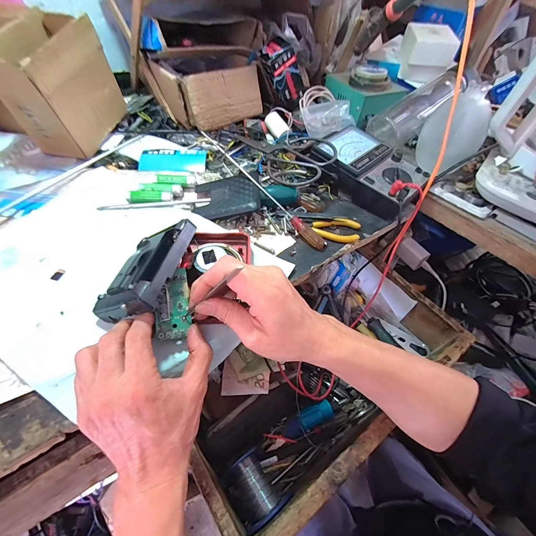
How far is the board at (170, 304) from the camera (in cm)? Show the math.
Opposite edges: (177, 268), (179, 339)
Real span ≈ 7.3 cm
Span in the image = √((179 - 177)² + (339 - 268)²) = 71 px
Focal length ≈ 280 px
Distance = focal length · real span / span in the image = 280 · 7.3 / 71 = 28.8 cm
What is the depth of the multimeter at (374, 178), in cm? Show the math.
Opposite edges: (319, 143), (411, 210)
Real span ≈ 18.3 cm
Span in the image = √((411 - 319)² + (210 - 143)²) = 114 px
Distance = focal length · real span / span in the image = 280 · 18.3 / 114 = 44.9 cm
